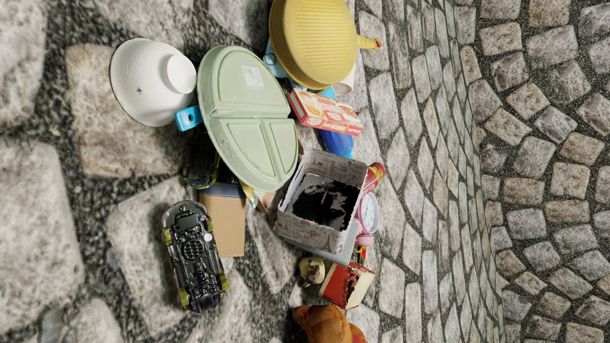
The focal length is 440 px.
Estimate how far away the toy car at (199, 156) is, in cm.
63.4
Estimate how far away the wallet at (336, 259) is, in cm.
84.0
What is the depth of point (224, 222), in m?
0.648
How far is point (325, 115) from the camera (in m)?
0.830
